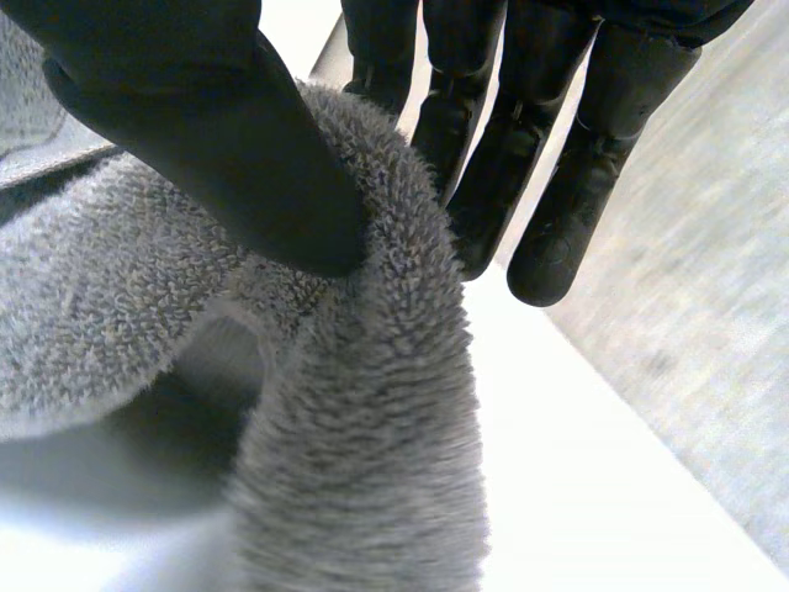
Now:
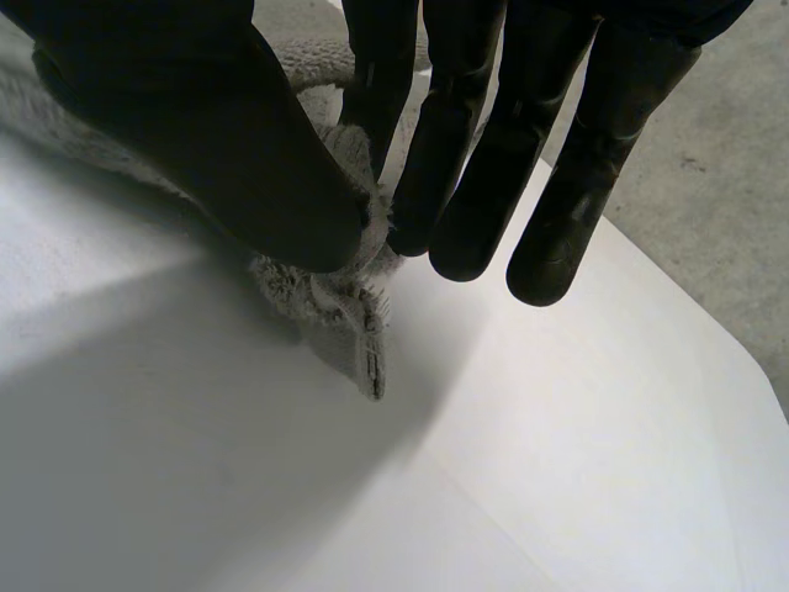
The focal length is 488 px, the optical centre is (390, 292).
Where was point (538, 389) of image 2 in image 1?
out of view
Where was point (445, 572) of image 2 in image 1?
out of view
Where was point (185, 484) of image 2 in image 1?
out of view
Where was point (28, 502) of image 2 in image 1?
out of view
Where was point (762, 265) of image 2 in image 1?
out of view
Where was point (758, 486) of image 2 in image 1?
out of view
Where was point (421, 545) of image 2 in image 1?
out of view
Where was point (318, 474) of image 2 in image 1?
out of view
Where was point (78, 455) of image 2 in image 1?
out of view
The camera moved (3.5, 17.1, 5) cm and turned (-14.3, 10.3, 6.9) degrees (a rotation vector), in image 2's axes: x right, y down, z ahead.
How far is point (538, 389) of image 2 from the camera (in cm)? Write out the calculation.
In image 1: out of view, so can't triangulate
Depth ≈ 22.7 cm
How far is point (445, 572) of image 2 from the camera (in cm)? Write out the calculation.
In image 1: out of view, so can't triangulate
Depth ≈ 13.5 cm
